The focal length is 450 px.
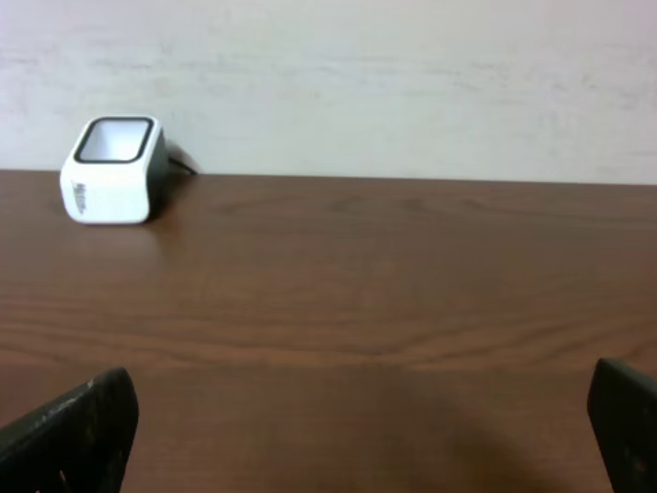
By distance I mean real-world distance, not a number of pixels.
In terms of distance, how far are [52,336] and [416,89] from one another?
453mm

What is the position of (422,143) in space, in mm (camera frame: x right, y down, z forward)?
(123, -135, 573)

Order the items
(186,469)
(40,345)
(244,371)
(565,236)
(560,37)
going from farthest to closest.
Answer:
(560,37) → (565,236) → (40,345) → (244,371) → (186,469)

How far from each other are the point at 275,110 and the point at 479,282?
1.091ft

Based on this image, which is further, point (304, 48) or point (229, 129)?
point (229, 129)

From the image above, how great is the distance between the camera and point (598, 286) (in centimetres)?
39.0

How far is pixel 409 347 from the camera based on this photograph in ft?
1.085

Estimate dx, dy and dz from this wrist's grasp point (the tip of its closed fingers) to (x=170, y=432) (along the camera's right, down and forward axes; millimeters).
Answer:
(-101, 78, 180)

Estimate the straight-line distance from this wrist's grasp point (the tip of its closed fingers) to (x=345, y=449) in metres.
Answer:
0.187

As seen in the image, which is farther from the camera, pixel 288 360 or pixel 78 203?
pixel 78 203

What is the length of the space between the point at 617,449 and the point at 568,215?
19.21 inches

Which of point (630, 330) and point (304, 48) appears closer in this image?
point (630, 330)

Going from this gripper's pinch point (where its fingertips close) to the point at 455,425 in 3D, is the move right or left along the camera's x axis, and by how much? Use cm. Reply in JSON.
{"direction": "right", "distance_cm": 7.4}

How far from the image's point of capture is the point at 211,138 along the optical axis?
0.587 meters

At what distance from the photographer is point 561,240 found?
0.459m

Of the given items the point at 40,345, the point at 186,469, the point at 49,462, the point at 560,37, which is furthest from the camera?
the point at 560,37

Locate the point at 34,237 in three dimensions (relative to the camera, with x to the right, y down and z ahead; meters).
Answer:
(-0.301, -0.009, 0.472)

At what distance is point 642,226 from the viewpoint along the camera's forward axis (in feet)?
1.587

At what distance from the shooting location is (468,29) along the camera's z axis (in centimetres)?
50.0

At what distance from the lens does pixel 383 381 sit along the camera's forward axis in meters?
0.303

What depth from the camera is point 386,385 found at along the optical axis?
0.987ft

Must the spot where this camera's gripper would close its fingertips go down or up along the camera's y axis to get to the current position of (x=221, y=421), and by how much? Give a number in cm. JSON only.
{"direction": "down", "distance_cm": 7.4}

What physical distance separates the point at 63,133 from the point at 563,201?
64.6cm

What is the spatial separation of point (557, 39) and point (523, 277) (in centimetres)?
30.0

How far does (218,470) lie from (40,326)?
0.666 feet

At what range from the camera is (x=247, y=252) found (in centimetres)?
44.4

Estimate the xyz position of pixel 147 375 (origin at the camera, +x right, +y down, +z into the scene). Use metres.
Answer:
(-0.124, 0.089, 0.313)
